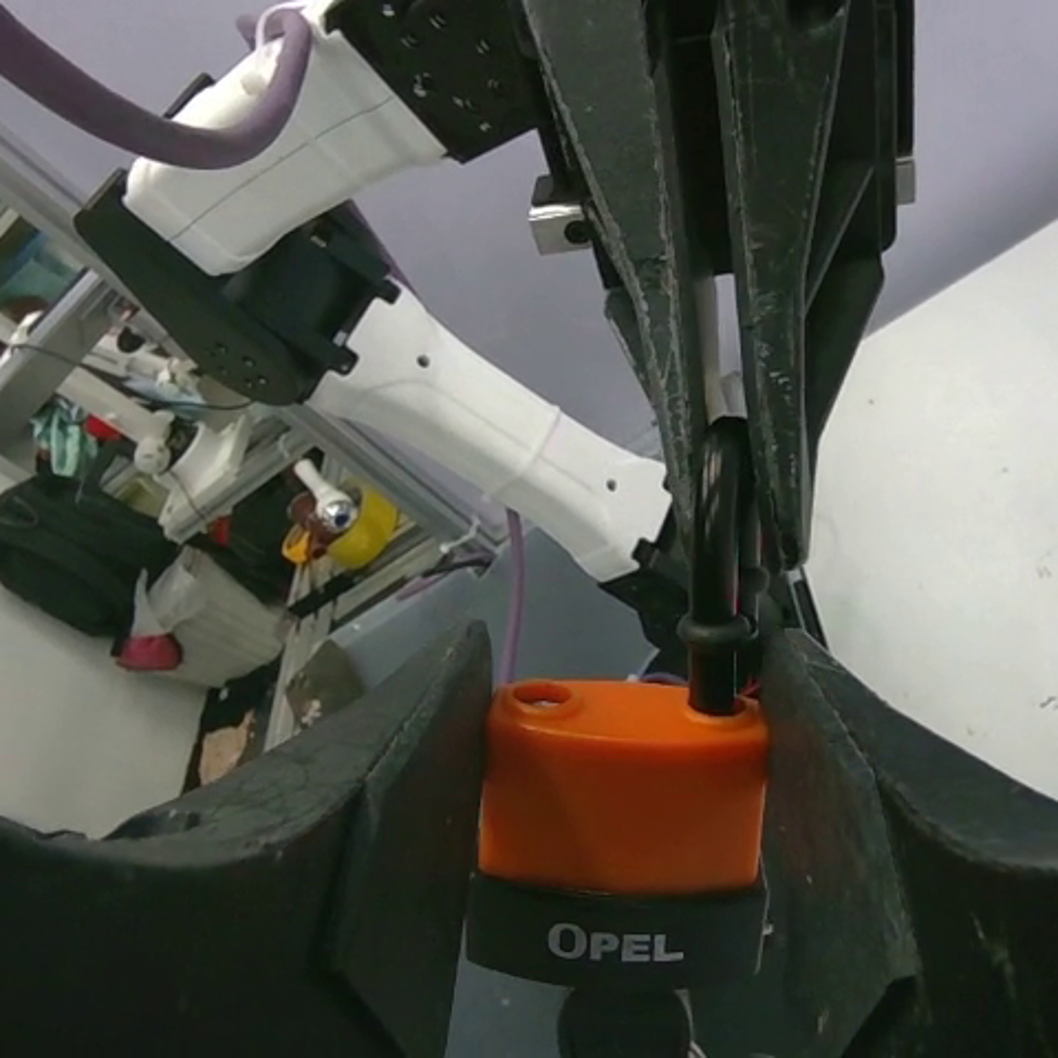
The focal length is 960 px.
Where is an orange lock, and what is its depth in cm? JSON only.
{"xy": [622, 776], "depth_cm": 13.4}
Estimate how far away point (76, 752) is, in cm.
235.2
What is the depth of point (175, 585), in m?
2.449
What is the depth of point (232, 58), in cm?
61.3
